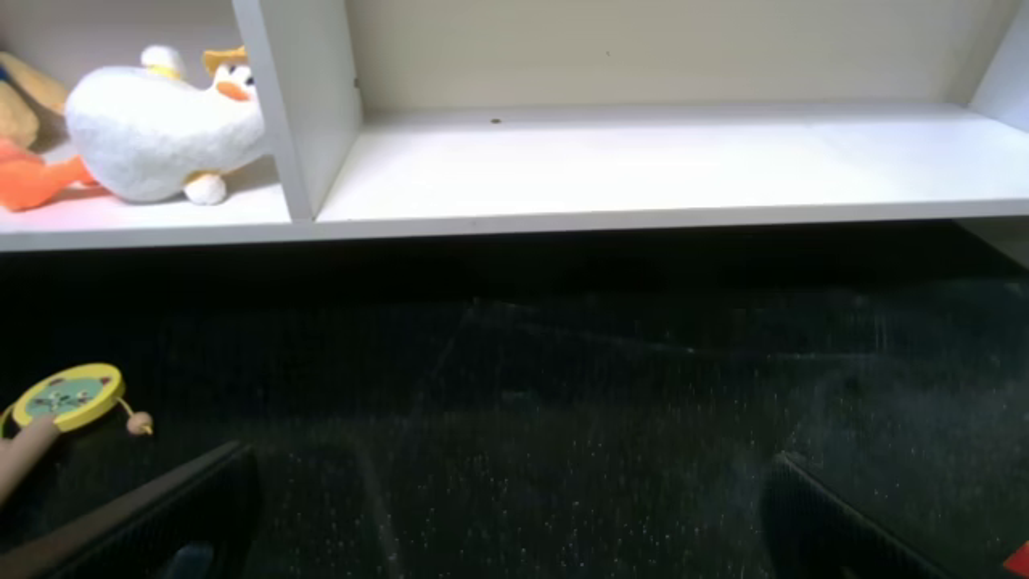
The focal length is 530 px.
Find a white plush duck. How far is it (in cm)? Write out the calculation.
Position in the image: (163, 134)
Endpoints: (165, 47), (165, 198)
Apparent span = 198 - 47 = 151 px
Actual span ≈ 8.7 cm
Depth = focal length · actual span / apparent span = 530 · 8.7 / 151 = 30.5 cm
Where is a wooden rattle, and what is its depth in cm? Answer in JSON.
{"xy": [76, 394], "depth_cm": 29.4}
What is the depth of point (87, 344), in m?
0.350
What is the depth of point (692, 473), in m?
0.269
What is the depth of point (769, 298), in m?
0.385
